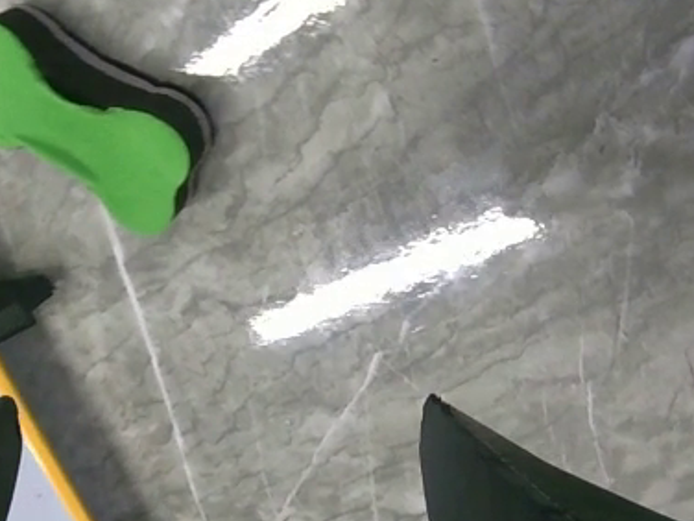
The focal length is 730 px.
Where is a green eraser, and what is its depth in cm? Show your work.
Position in the image: (126, 132)
Edge pixels: (49, 159), (110, 60)
Size in the image = √((110 − 49)² + (159 − 60)²) = 116 px
True size ≈ 3.2 cm
Depth = focal length × true size / size in the image = 730 × 3.2 / 116 = 20.1 cm
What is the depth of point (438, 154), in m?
0.181
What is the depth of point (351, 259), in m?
0.207
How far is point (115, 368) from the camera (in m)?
0.272
